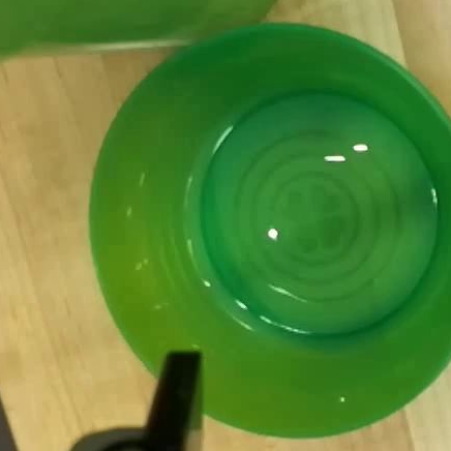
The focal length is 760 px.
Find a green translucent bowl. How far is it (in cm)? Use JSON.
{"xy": [290, 208], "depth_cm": 26.5}
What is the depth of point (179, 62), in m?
0.220
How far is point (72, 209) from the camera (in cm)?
29.8
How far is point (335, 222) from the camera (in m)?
0.261
